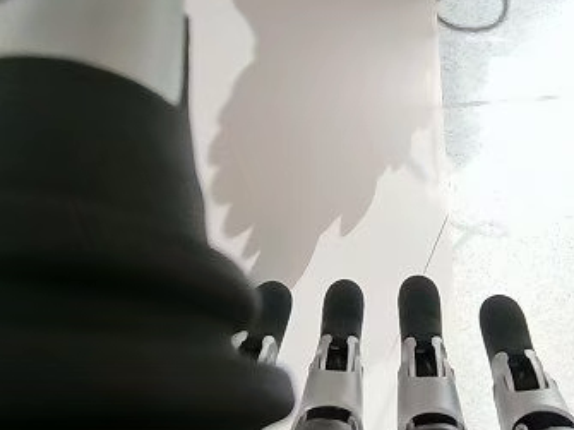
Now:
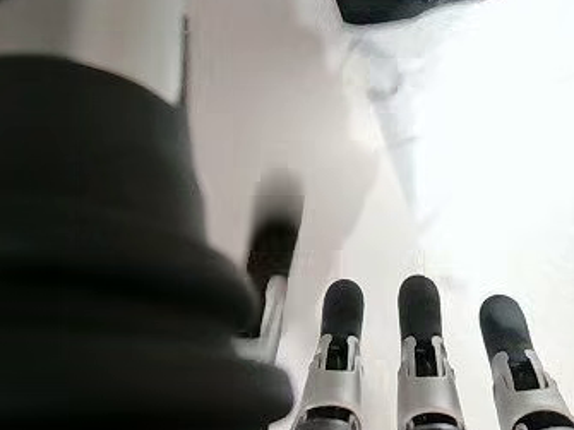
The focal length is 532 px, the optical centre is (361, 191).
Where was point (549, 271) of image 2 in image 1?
[562, 272]
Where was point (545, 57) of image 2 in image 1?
out of view
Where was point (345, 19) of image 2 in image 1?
out of view
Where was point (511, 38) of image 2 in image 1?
out of view
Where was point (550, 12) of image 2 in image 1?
out of view
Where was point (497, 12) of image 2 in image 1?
out of view
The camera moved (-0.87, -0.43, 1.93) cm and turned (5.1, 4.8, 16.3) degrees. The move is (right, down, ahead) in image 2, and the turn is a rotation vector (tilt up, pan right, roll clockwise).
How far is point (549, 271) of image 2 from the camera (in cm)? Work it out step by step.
Match in image 1: (562, 272)
Lens distortion: small
With the camera's turn undone = (562, 272) rotated by (-5.1, -4.8, -16.3) degrees = (536, 265)
Parallax in x = 536 - 549 = -13 px
Pixels from centre = 536 - 361 = 175 px
Depth = (focal length · move right - pixels from centre · move ahead) / parallax = (532 · (-0.87) - 175 · 1.93) / (-13) = (-462.84 - 337.75) / (-13) = -800.59 / (-13) = 61.6 cm
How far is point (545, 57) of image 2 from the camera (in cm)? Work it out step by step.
Match in image 1: out of view, so can't triangulate
Depth by eye ≈ 56.6 cm
